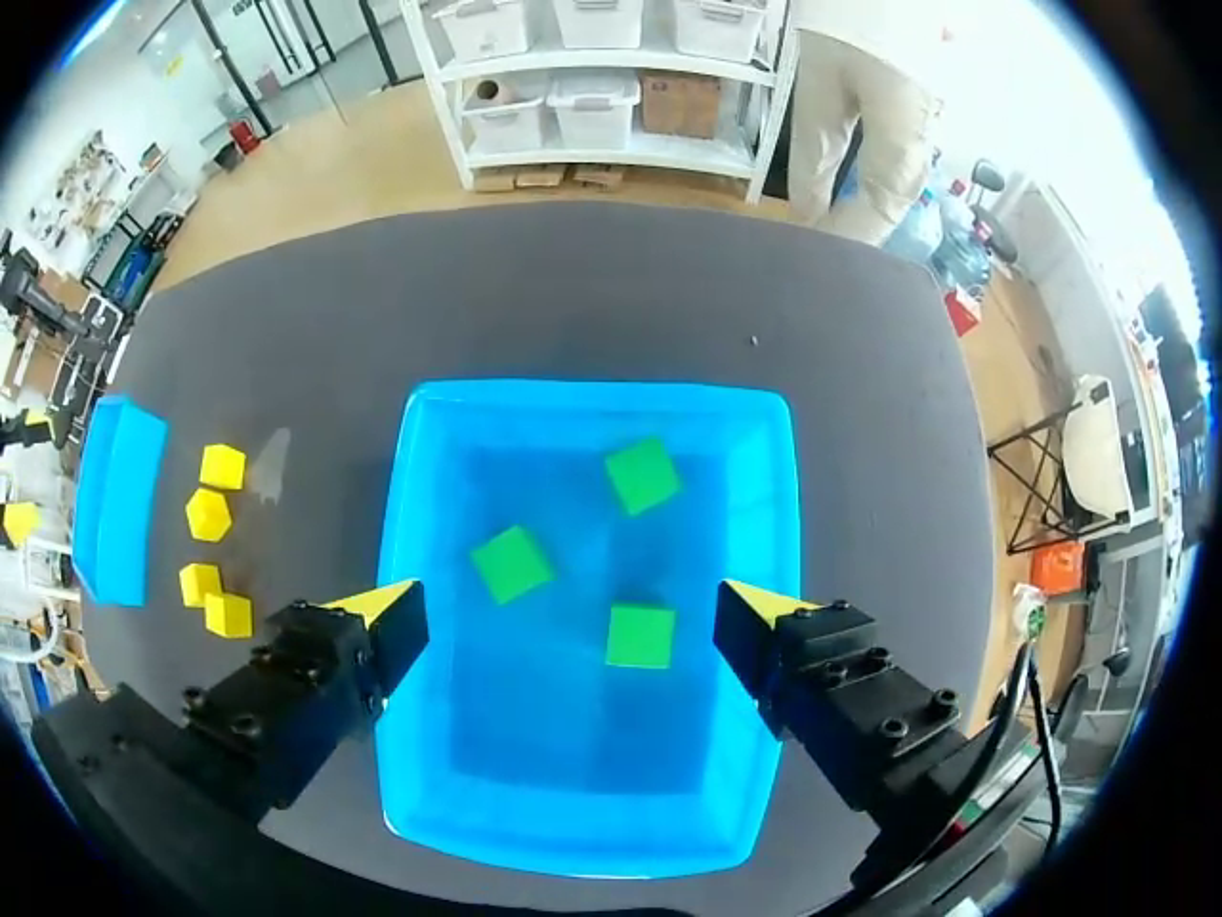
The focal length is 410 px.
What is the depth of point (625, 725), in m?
0.185
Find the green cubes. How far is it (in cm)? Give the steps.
Pixel: (512, 562)
Edge pixels: (497, 535), (526, 593)
Apparent span = √((526 − 497)² + (593 − 535)²) = 65 px
True span ≈ 3.2 cm
Distance = focal length × true span ÷ apparent span = 410 × 3.2 ÷ 65 = 20.2 cm
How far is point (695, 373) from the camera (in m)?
0.242
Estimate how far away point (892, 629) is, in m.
0.185
